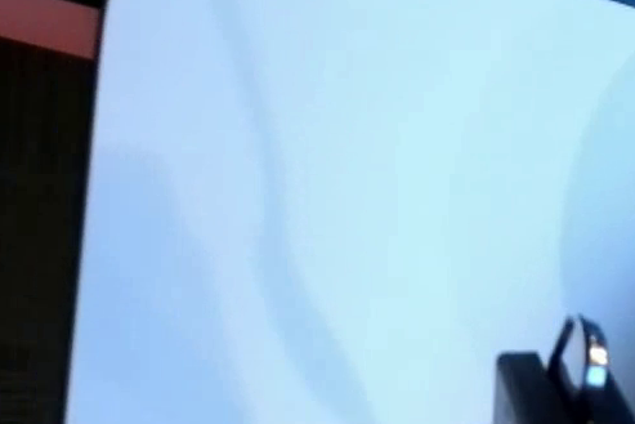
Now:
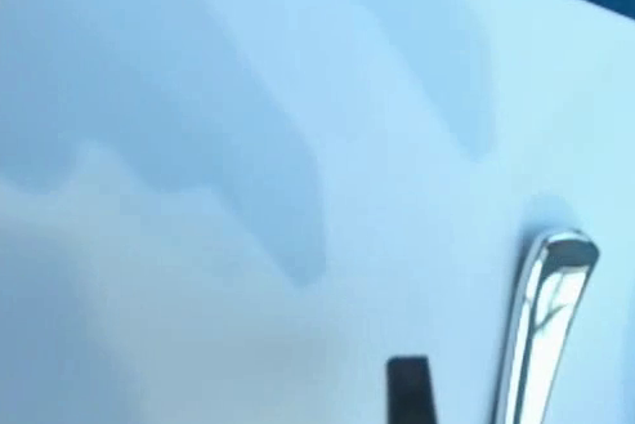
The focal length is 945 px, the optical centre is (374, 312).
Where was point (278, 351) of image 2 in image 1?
[312, 238]
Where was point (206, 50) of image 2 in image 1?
[259, 31]
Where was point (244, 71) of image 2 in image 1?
[284, 44]
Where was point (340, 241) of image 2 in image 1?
[353, 160]
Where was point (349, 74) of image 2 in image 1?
[357, 41]
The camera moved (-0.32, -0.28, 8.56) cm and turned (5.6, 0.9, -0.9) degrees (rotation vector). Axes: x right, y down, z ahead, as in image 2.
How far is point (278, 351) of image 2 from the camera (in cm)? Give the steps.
Same point in image 1: (312, 238)
Lens distortion: small
With the camera's turn undone = (312, 238) rotated by (-5.6, -0.9, 0.9) degrees = (298, 329)
Disparity in y = 329 - 351 = -22 px
Pixels from centre = 329 - 312 = 17 px
Depth = (focal length × move down - pixels from centre × move ahead) / disparity = (945 × (-0.28) - 17 × 8.56) / (-22) = (-264.6 - 145.52) / (-22) = -410.12 / (-22) = 18.6 cm
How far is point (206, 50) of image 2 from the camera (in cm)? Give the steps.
Same point in image 1: (259, 31)
Lens distortion: small
With the camera's turn undone = (259, 31) rotated by (-5.6, -0.9, 0.9) degrees = (250, 127)
Disparity in y = 127 - 50 = 77 px
Pixels from centre = 127 - 312 = -185 px
Depth = (focal length × move down - pixels from centre × move ahead) / disparity = (945 × (-0.28) - (-185) × 8.56) / 77 = (-264.6 - (-1583.6)) / 77 = 1319 / 77 = 17.1 cm
